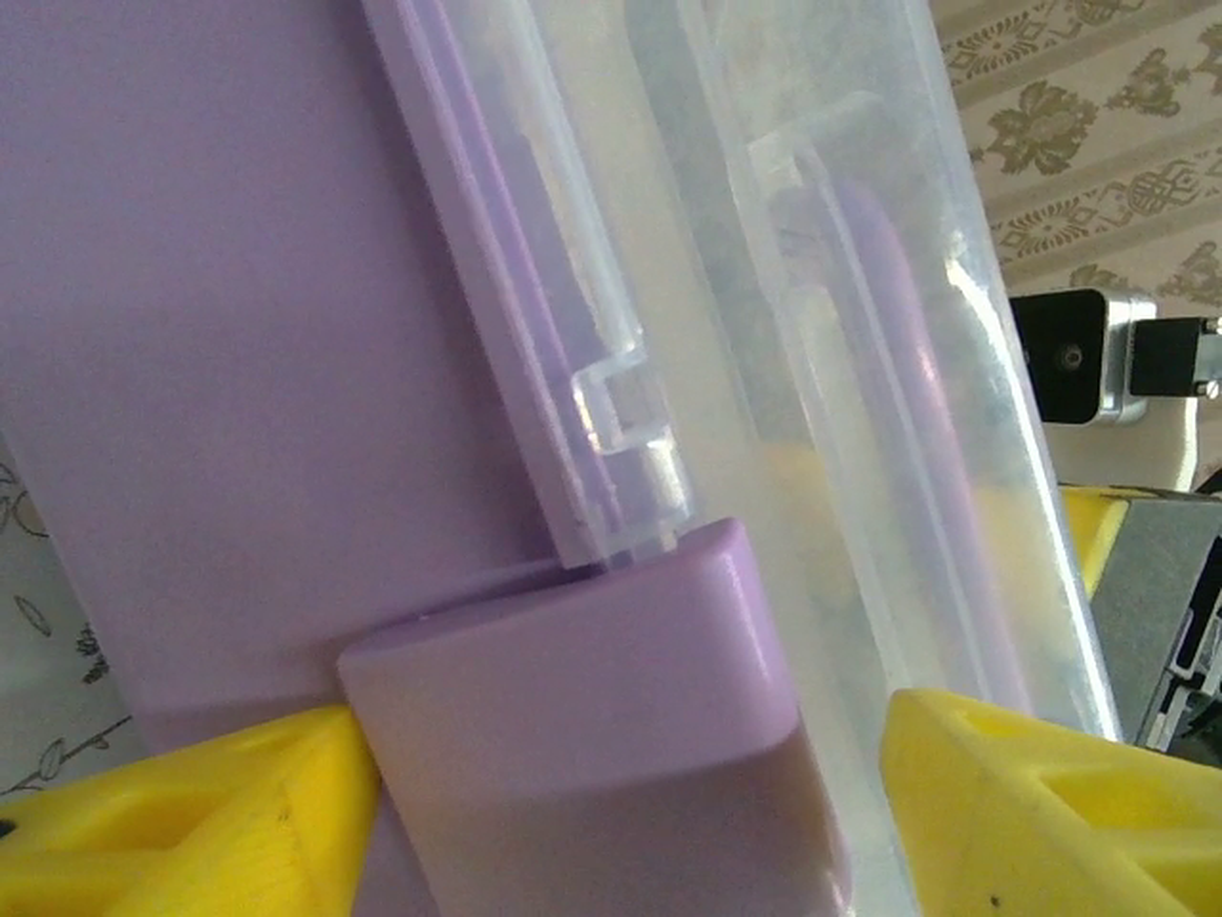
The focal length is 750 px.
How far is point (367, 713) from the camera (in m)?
0.088
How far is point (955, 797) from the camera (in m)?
0.075
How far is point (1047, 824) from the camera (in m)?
0.061
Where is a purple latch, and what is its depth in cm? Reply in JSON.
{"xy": [594, 726], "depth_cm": 8.4}
